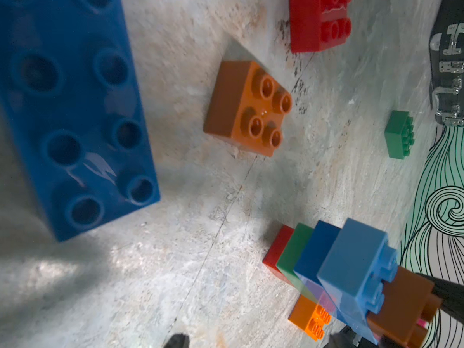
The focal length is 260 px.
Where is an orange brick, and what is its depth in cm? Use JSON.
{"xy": [251, 105], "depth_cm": 11.6}
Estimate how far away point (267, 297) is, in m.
0.212
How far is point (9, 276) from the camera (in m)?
0.081
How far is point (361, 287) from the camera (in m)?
0.121
